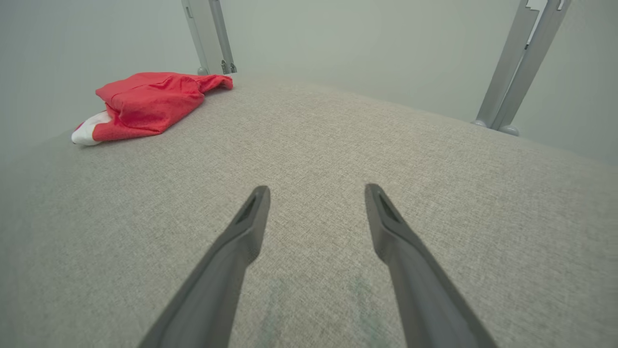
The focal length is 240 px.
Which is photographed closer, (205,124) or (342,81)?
(205,124)

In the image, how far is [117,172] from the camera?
25.2 cm

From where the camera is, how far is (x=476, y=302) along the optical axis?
12.7cm

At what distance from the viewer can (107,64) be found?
755mm

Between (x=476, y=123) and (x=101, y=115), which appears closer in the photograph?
(x=101, y=115)

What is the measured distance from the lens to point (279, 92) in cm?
39.4

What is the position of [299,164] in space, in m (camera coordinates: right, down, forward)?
(-0.008, -0.009, 0.230)

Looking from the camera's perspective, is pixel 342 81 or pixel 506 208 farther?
pixel 342 81

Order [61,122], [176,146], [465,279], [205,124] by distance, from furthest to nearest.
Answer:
1. [61,122]
2. [205,124]
3. [176,146]
4. [465,279]

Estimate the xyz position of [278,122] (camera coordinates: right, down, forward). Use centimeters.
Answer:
(-3.7, -6.4, 30.0)

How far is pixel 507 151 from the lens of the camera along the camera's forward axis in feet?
0.78

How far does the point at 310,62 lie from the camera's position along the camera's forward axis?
30.85 inches

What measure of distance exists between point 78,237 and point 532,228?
0.35 m

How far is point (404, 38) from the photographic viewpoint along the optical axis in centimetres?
56.4

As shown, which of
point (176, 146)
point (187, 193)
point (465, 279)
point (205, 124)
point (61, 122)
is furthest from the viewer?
point (61, 122)

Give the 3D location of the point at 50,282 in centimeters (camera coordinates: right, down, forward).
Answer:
(-19.5, 8.2, 16.9)

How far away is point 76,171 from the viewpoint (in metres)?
0.27

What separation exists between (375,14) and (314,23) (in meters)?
0.20

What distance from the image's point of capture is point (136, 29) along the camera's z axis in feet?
2.55

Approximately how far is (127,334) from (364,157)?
21.8cm

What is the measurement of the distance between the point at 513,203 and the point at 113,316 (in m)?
0.29

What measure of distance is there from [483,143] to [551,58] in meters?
0.37

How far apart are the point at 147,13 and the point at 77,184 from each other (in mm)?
829
